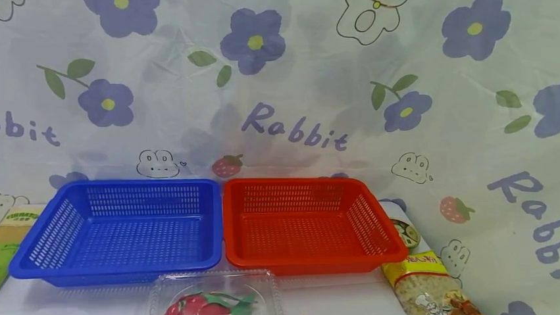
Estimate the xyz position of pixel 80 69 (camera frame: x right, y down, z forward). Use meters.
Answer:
(-0.360, -0.176, 0.528)

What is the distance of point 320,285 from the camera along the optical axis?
60.4 centimetres

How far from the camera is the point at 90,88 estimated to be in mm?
548

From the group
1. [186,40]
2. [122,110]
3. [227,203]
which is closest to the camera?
[186,40]

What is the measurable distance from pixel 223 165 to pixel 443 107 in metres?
0.49

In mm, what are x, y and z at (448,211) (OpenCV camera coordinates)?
(371, 134, 705)

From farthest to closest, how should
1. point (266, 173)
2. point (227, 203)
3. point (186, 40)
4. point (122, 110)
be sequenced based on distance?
point (266, 173), point (227, 203), point (122, 110), point (186, 40)

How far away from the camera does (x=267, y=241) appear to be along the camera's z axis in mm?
708

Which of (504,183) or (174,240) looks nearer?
(504,183)

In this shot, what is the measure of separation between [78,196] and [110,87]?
0.967 ft

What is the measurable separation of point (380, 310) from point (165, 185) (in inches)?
20.80

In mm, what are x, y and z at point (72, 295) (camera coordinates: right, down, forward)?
(-383, 284, 522)

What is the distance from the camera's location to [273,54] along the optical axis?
56.1cm

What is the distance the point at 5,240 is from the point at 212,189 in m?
0.44

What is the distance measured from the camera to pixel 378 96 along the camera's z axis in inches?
25.83

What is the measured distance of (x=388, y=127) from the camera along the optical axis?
2.365ft

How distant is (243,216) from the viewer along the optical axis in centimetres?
74.9

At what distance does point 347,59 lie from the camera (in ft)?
1.95

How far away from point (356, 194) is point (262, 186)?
237mm

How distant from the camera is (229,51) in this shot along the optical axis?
54.5 centimetres

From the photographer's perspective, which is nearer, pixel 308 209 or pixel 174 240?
pixel 174 240

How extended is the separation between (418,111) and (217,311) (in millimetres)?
605

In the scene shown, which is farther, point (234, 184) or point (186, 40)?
point (234, 184)
